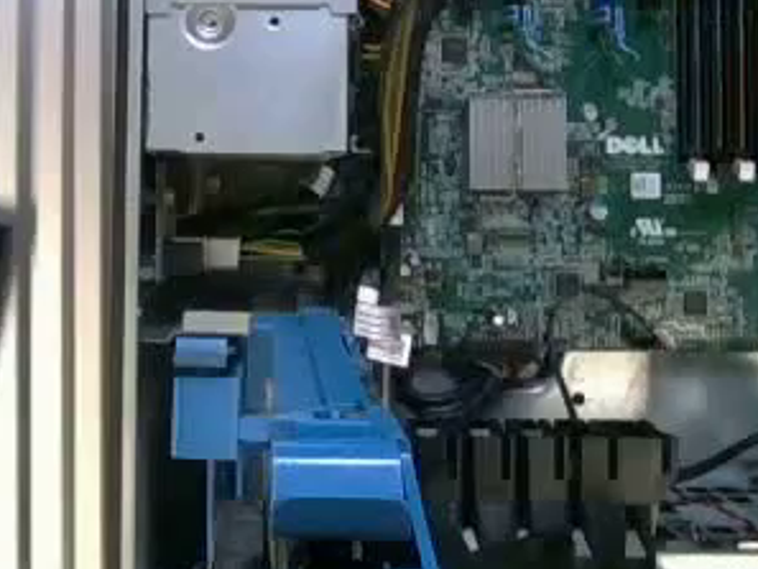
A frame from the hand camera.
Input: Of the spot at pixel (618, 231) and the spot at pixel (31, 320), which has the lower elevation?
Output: The spot at pixel (31, 320)
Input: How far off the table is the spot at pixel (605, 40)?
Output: About 1.1 inches
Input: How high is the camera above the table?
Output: About 18.9 inches
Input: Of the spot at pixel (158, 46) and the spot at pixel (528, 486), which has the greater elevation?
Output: The spot at pixel (158, 46)
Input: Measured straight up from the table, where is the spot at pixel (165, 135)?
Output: About 6.7 inches
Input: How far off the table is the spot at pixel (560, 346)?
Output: About 1.1 inches
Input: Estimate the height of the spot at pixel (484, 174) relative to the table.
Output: About 1.4 inches
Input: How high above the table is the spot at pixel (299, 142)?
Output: About 6.7 inches
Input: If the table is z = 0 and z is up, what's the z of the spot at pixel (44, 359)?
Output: About 0.0 inches
